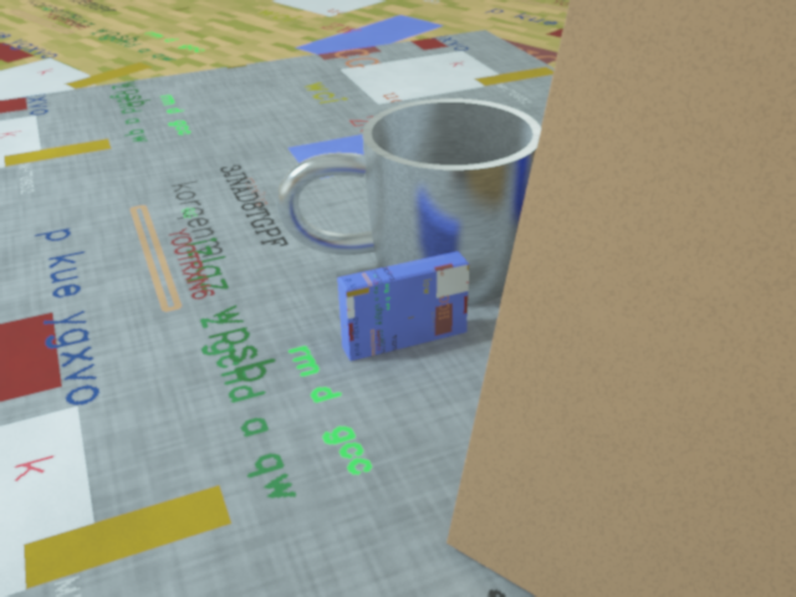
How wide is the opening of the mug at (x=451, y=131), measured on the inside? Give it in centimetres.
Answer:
7.0
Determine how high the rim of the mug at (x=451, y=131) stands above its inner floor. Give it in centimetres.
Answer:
6.2
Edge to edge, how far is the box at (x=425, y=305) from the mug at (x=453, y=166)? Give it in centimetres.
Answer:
0.7
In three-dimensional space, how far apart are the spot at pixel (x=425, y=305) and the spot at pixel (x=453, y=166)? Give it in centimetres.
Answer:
5.7
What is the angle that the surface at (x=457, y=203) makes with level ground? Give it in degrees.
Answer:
89
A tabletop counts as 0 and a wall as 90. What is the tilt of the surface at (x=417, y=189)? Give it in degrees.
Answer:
89
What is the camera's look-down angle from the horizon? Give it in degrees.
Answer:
34
